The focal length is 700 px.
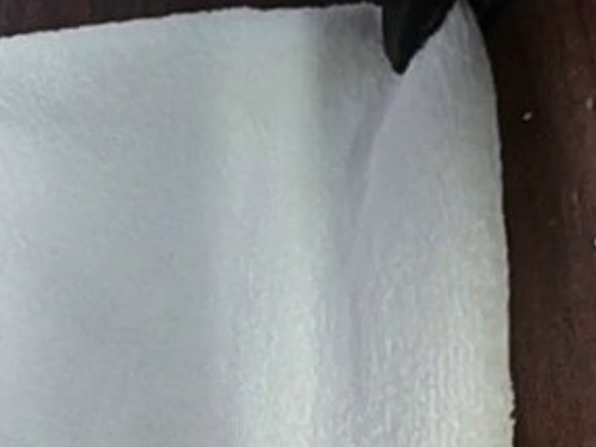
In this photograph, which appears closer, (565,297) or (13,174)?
(565,297)

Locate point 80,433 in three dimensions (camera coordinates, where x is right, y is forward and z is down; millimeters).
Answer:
(-57, 173, 54)

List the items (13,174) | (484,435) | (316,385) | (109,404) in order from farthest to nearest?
(13,174) → (109,404) → (316,385) → (484,435)

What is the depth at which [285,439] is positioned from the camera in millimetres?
153

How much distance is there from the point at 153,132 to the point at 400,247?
0.244 feet

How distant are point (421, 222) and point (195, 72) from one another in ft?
0.24

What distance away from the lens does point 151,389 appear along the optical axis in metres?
0.17

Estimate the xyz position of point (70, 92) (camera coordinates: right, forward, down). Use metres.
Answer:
(-0.064, 0.188, -0.035)

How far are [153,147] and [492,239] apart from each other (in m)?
0.09

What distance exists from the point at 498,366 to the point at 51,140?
132mm

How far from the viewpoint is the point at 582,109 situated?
152 mm

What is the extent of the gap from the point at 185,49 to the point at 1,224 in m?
0.07

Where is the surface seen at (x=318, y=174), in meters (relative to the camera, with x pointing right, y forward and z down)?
(0.005, 0.161, -0.011)

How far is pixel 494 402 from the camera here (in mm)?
129

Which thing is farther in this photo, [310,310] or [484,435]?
[310,310]

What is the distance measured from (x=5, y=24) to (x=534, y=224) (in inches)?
7.11

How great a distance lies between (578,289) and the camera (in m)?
0.14

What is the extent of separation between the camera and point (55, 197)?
186mm

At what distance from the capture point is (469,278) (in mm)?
134

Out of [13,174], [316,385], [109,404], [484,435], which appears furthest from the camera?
[13,174]

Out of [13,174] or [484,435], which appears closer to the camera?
[484,435]

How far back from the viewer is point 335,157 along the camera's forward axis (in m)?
0.16

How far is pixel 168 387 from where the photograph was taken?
6.56 inches
